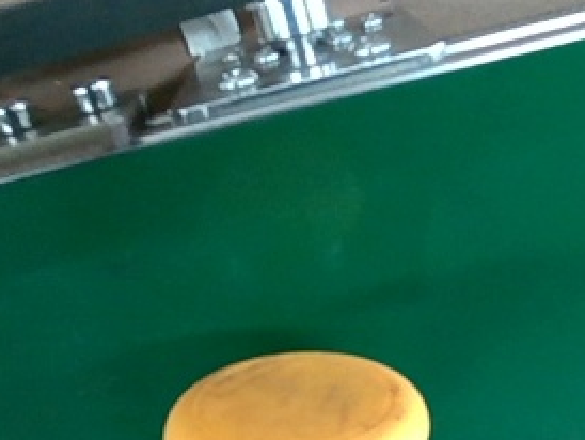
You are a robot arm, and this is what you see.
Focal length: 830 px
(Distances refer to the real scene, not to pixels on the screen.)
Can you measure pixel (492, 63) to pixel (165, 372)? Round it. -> 3 inches.
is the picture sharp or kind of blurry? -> it's a bit soft and blurry, though the main shapes are still easy to make out.
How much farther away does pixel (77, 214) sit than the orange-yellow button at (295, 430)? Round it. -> 1 inch.
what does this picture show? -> a rounded orange-yellow object, cut off by the bottom edge, against a plain green surface, with a metal rail and shiny bolts or screws along the top.
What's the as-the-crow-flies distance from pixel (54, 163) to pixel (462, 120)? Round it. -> 3 inches.
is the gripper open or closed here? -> can't tell, since no gripper fingers are clearly visible in the photo.
